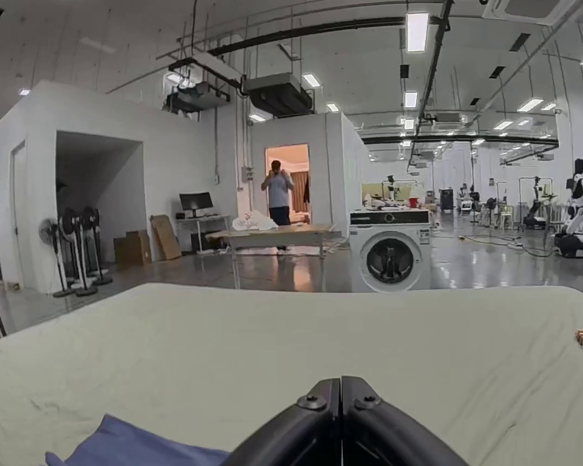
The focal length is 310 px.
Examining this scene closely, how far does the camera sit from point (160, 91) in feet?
25.627

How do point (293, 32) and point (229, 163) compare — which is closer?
point (293, 32)

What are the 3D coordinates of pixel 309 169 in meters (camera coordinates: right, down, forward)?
(0.402, -1.540, 7.364)

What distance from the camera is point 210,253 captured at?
639.9 cm

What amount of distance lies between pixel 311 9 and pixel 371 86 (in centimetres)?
364.9

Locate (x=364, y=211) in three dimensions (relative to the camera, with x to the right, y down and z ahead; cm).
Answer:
(52.9, -15.8, 218.8)

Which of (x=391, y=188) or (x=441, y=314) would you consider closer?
(x=441, y=314)

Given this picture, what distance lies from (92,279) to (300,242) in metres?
3.899

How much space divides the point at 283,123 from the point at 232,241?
569.4cm

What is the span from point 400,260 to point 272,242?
997mm

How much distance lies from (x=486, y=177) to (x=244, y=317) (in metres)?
8.495

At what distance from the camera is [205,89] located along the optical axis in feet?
19.782

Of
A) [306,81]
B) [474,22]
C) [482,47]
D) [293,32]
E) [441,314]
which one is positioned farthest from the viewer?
[306,81]

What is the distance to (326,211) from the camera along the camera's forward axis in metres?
7.299

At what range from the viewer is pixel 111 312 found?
107.5 cm

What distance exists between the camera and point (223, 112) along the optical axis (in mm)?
7111

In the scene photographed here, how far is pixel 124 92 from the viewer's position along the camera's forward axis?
8.001 meters

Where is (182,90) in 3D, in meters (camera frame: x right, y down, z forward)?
(-2.473, -3.094, 6.106)

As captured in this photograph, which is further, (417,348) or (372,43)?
(372,43)

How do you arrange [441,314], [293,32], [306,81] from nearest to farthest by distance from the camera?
[441,314]
[293,32]
[306,81]

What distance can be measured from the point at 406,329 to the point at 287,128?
7254 mm

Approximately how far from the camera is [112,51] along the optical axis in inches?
252.34

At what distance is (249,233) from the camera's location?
7.817 feet
